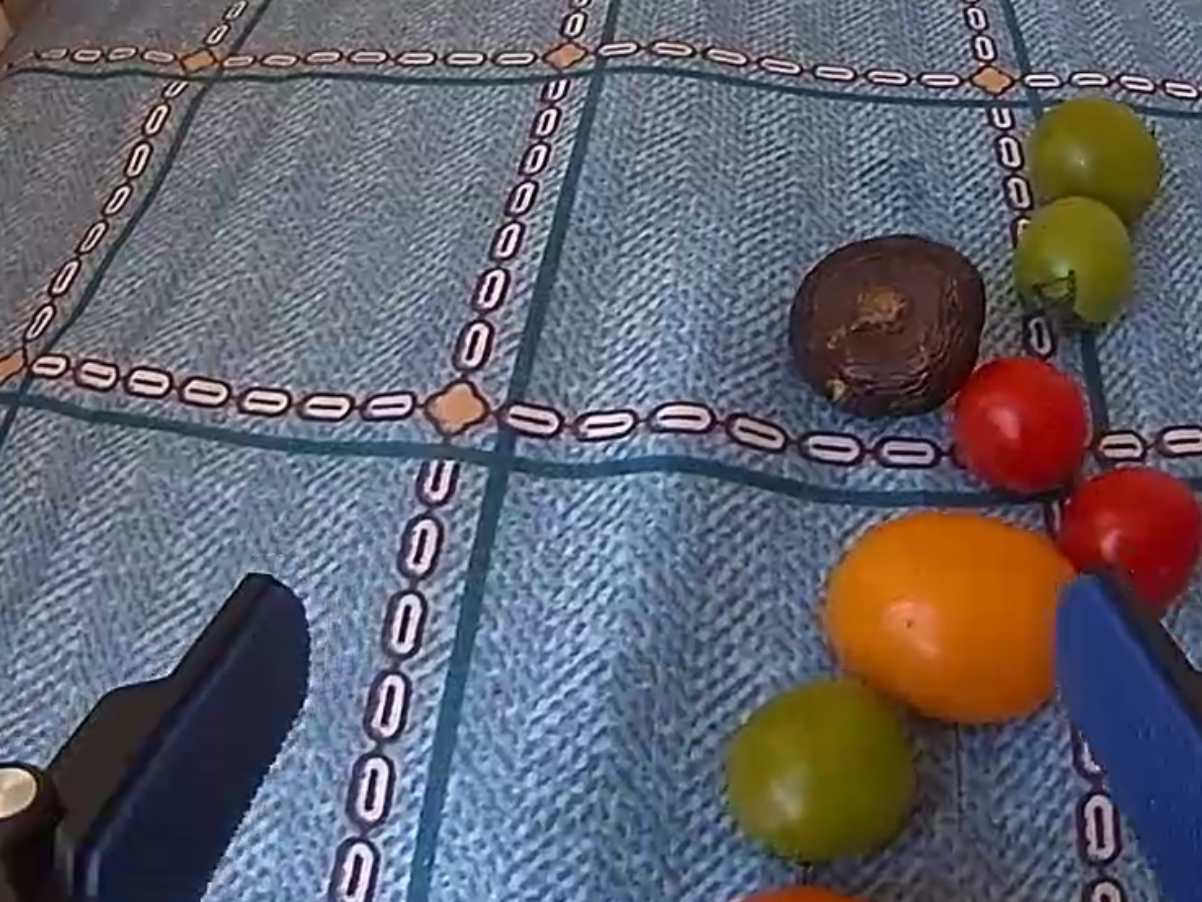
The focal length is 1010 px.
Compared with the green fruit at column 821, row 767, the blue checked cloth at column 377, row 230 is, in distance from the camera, farther.
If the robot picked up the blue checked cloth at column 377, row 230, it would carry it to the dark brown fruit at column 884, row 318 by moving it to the right in the frame.
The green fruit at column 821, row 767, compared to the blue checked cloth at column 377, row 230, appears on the right side in the image.
